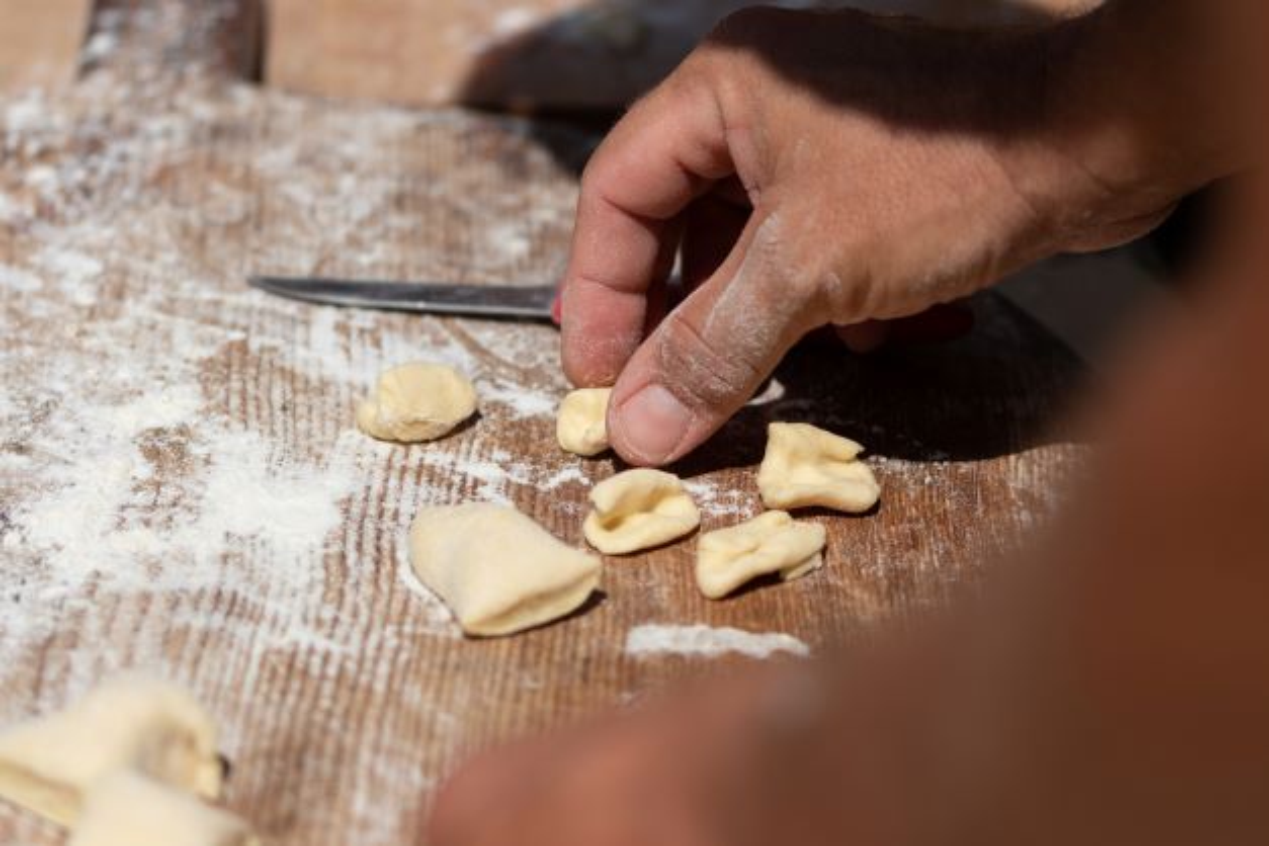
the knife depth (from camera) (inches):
25.5
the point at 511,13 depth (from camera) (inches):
33.8
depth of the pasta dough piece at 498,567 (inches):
20.7
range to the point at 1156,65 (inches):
20.5
